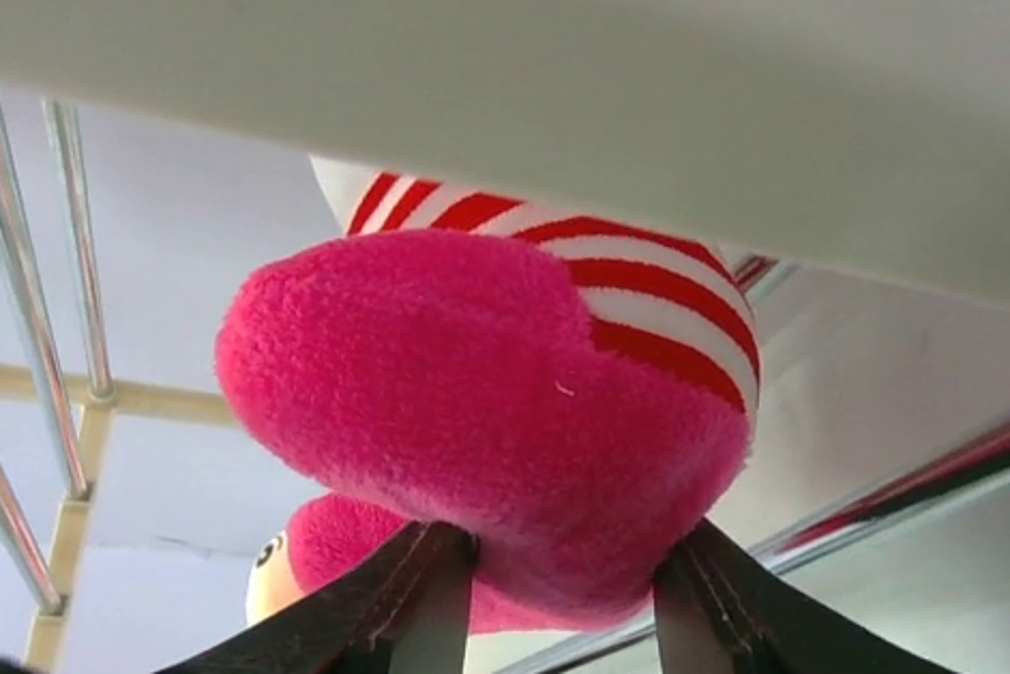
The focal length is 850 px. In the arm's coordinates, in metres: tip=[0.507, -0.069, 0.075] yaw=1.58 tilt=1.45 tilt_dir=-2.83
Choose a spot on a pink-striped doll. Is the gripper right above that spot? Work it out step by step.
Pink-striped doll: pixel (517, 372)
Where the gripper would land: (810, 541)
Error right in the picture: about 0.052 m, after correcting for the viewing angle (in raw pixels, the point is left of the landing spot)
Error up in the picture: about 0.001 m
Picture right, in the arm's axes = (cos(yaw), sin(yaw)) = (cos(1.58), sin(1.58)) = (-0.009, 1.000)
Picture up, in the arm's axes = (-sin(yaw), cos(yaw)) = (-1.000, -0.009)
Move = error right * picture right + error up * picture up = 0.052 * (-0.009, 1.000) + 0.001 * (-1.000, -0.009) = (-0.001, 0.052) m
Target = tip + move = (0.507, -0.069) + (-0.001, 0.052) = (0.506, -0.017) m
Length of the move = sqrt((-0.001)^2 + 0.052^2) = 0.052 m
Lined up (within 0.02 m)? 0.052 >= 0.02, so no
